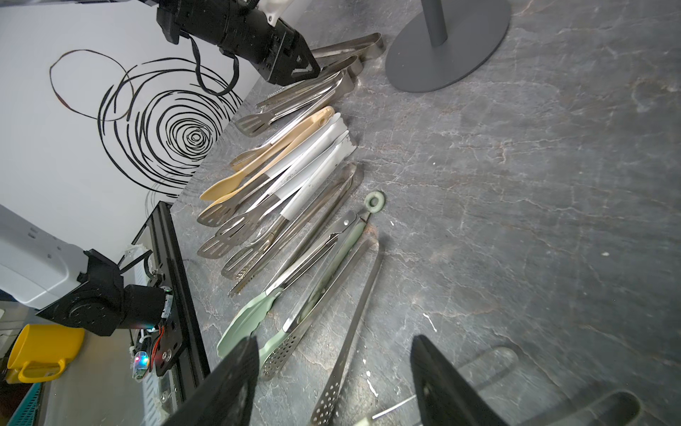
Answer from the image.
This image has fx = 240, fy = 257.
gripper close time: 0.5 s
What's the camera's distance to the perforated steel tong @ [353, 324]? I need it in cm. 22.0 cm
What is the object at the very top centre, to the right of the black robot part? It is a round, flat dark grey base with a post rising from it.
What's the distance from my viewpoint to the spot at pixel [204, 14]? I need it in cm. 25.6 cm
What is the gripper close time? The gripper close time is 0.5 s.
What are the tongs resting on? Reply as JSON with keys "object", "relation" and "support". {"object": "tongs", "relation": "on", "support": "grey marbled surface"}
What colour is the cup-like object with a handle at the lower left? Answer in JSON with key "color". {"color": "yellow"}
